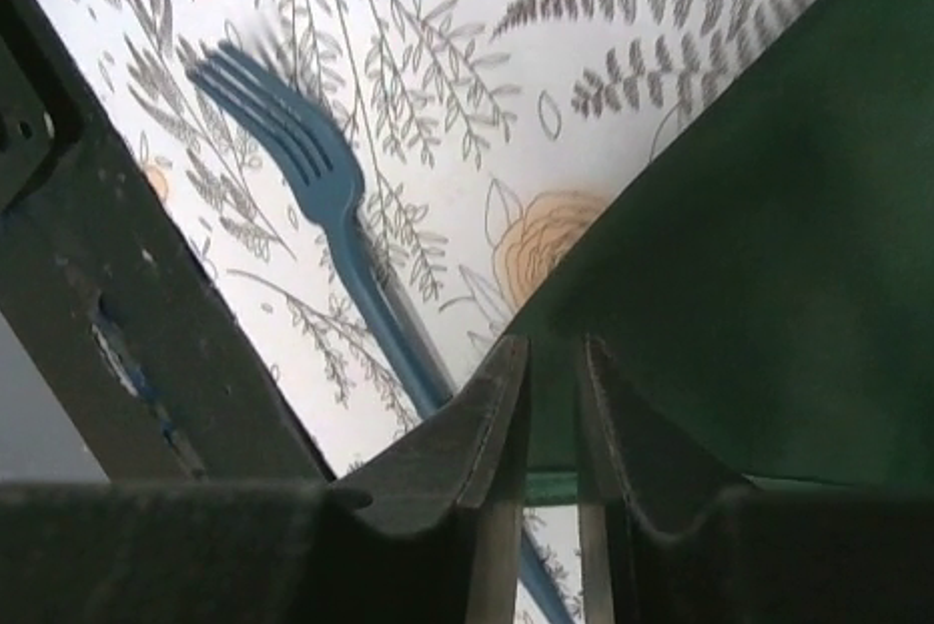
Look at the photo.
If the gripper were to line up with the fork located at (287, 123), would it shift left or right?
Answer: left
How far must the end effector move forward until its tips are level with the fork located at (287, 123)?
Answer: roughly 6.5 centimeters
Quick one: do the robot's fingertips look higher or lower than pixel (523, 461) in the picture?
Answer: higher
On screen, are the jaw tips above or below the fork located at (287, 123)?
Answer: below
